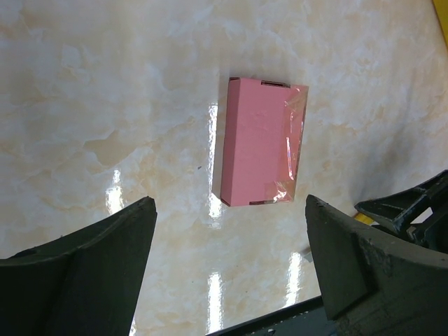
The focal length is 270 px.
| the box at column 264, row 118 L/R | right |
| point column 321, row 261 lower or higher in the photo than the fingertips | lower |
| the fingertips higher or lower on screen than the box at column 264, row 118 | lower |
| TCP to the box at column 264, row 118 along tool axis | 0.13 meters |
